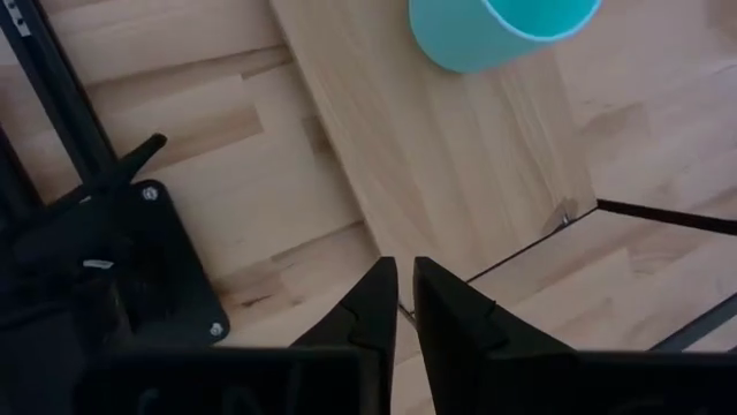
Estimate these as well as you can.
Need depth of the surface at (57, 155) from the camera. (Unit: cm) Leave out the unit.
Answer: 24.8
Which is farther away in this picture, the surface at (654, 288) or the surface at (59, 348)?
Answer: surface at (654, 288)
Give me the range from the camera to the surface at (122, 251). (Unit: cm) Leave out the unit.
Answer: 24.6
